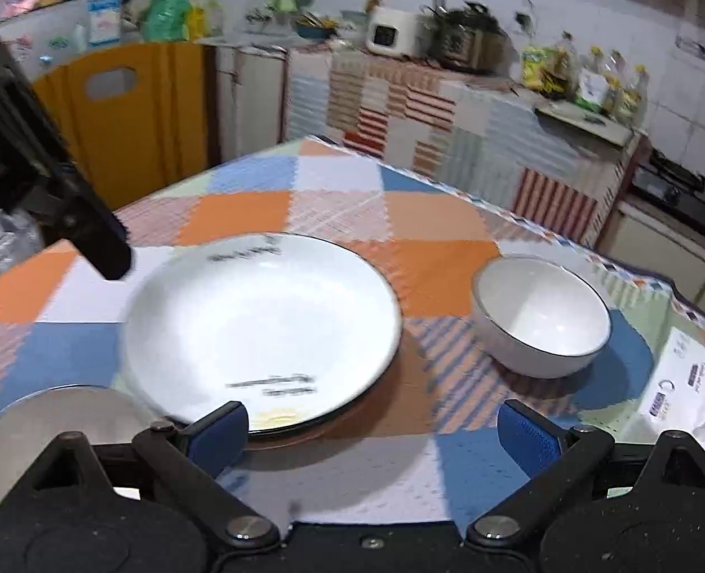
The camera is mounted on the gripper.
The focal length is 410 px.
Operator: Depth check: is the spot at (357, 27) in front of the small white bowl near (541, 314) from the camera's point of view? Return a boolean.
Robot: false
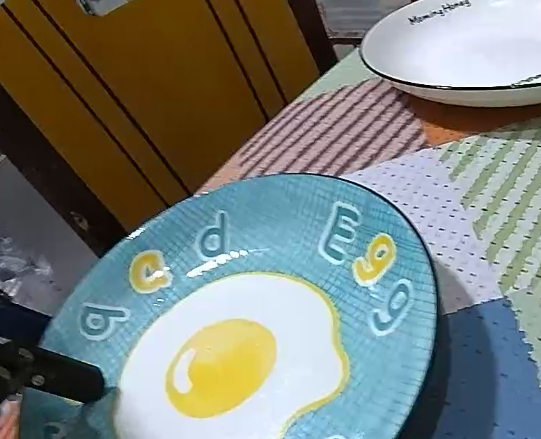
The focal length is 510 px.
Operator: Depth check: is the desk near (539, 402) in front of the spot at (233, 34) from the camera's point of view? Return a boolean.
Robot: true
